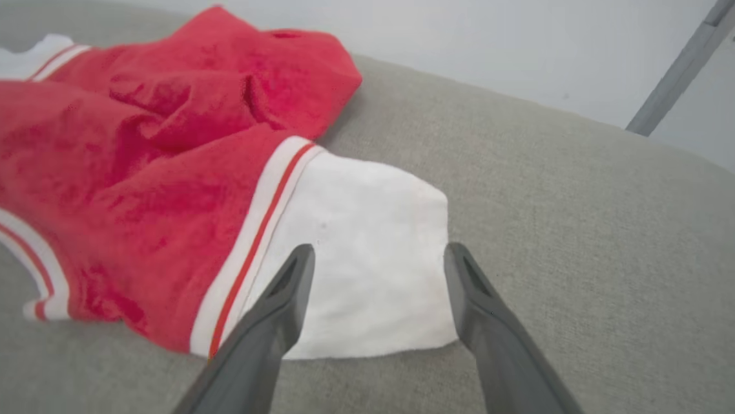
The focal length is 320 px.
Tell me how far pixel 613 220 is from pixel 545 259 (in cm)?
8.0

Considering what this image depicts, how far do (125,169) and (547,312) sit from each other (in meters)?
0.263

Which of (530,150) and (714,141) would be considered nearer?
(530,150)

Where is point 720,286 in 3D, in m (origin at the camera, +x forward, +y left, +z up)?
(0.207, -0.245, -0.055)

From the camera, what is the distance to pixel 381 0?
0.463 meters

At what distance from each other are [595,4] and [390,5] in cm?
27.4

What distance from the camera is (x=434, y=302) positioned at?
163mm

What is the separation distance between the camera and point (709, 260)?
0.220 m

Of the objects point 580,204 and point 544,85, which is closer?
point 580,204

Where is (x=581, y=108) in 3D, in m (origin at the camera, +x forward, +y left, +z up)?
(0.480, -0.334, 0.153)

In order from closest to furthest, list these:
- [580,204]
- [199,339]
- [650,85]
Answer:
[199,339] → [580,204] → [650,85]

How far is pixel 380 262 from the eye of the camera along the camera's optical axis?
16.4cm

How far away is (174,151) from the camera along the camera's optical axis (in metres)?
0.200

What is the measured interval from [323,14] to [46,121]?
42.9 cm

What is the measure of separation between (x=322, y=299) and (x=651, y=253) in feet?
0.745

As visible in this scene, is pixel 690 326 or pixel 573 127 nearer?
pixel 690 326

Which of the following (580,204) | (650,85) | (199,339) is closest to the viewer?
(199,339)

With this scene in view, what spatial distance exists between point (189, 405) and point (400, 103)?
11.32 inches

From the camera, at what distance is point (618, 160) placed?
28.5cm

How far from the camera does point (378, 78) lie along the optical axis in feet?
1.101

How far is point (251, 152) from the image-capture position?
0.177 m

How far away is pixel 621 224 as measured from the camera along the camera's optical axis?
229 mm

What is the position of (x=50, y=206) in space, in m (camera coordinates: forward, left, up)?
(0.177, 0.181, 0.000)
